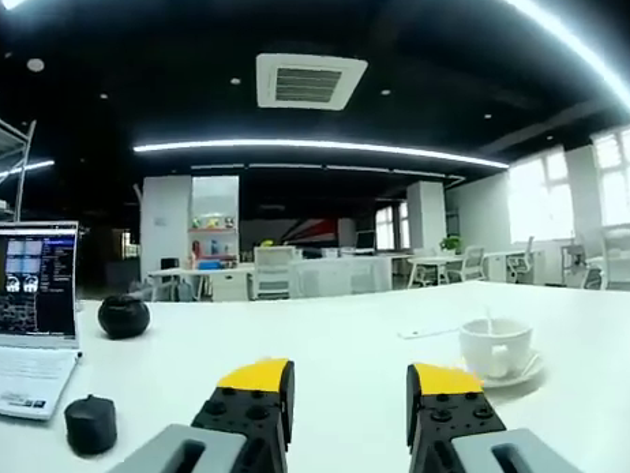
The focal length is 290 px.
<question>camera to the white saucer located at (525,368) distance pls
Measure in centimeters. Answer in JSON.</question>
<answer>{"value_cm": 26.2}</answer>
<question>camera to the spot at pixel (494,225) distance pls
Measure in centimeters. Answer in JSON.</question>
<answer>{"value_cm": 524.1}</answer>
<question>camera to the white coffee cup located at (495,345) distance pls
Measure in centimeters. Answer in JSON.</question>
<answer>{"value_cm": 27.0}</answer>
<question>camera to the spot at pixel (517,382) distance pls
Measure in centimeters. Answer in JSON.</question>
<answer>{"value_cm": 24.6}</answer>
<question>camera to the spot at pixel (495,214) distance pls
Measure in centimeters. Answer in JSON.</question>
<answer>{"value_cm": 521.2}</answer>
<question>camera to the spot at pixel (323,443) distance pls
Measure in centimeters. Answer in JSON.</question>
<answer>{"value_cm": 22.5}</answer>
